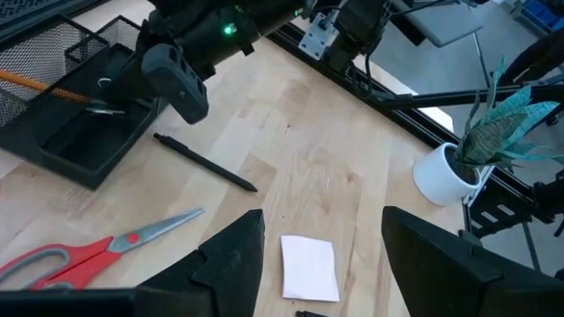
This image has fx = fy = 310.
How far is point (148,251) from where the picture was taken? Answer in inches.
12.3
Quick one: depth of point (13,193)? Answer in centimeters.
29.1
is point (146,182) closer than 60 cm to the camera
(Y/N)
Y
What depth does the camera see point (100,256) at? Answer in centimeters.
28.4
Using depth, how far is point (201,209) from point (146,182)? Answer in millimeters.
68
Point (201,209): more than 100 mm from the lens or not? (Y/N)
Y
